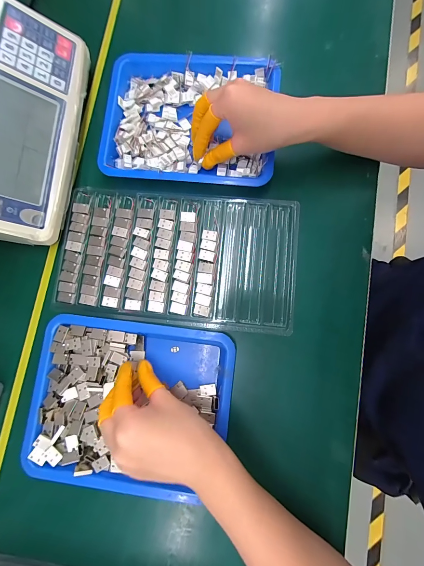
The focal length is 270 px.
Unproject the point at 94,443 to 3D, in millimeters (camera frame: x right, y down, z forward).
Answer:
(-126, 172, 289)

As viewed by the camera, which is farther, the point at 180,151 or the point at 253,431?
the point at 180,151

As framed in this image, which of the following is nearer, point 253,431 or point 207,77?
point 253,431

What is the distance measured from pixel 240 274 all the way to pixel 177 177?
0.141 metres

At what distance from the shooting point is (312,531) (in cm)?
26.5

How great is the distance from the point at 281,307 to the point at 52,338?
26.7 centimetres

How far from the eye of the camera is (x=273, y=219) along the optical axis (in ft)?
1.108

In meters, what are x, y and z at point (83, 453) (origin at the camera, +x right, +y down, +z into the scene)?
(-0.139, 0.184, 0.291)

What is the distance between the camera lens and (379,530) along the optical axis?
96.2 cm

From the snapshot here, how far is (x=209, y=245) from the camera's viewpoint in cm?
33.1

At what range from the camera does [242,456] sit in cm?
29.3

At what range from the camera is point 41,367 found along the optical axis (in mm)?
310

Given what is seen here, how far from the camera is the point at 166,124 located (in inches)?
13.96

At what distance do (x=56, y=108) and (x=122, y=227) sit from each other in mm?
166

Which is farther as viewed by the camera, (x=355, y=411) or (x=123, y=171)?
(x=123, y=171)

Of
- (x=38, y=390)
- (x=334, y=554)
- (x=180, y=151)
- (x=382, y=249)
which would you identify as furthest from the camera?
(x=382, y=249)

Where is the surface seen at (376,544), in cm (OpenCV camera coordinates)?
(57.0, 90.7, 93.5)

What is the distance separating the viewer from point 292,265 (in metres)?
0.333

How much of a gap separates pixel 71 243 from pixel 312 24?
44.7 cm

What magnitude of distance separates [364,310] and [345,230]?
10.0cm

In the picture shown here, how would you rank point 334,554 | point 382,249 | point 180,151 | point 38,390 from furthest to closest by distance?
point 382,249, point 180,151, point 38,390, point 334,554

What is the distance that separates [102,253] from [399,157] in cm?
37.4

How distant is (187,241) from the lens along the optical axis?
0.333 m
